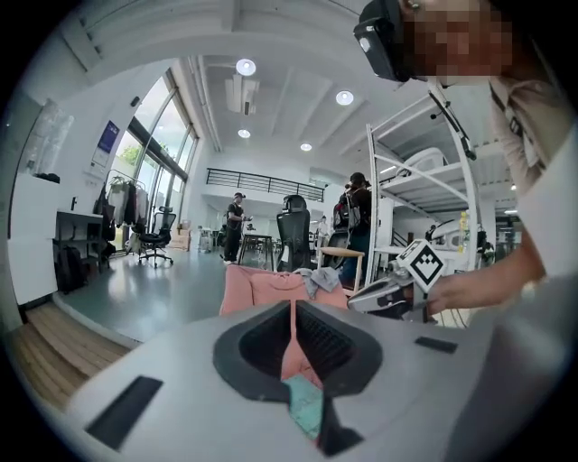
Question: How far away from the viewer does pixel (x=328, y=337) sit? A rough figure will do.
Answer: Approx. 64 millimeters

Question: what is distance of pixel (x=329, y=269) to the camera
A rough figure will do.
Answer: Approx. 793 millimeters

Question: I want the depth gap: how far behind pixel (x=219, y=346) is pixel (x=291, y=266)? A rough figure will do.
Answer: Approx. 1224 millimeters

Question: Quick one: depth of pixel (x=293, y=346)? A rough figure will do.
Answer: Approx. 549 millimeters

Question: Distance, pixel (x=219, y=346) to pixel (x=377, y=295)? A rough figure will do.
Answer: Approx. 254 millimeters

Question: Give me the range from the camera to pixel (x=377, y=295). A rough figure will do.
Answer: Approx. 205 millimeters

